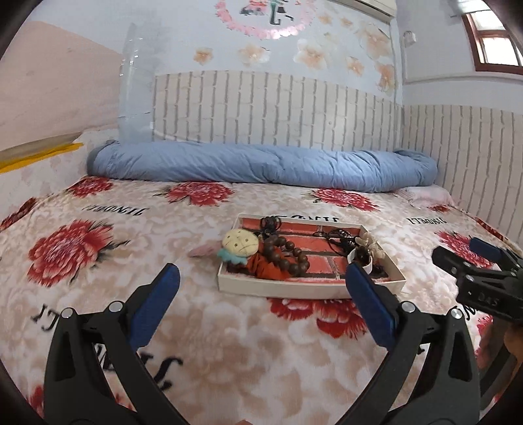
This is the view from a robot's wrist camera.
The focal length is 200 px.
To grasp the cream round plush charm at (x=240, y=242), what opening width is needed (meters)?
0.058 meters
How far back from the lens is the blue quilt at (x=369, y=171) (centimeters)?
90.2 centimeters
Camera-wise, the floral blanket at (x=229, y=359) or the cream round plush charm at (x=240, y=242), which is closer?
the floral blanket
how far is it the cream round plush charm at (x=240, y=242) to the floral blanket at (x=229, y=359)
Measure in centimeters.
17.8 centimeters
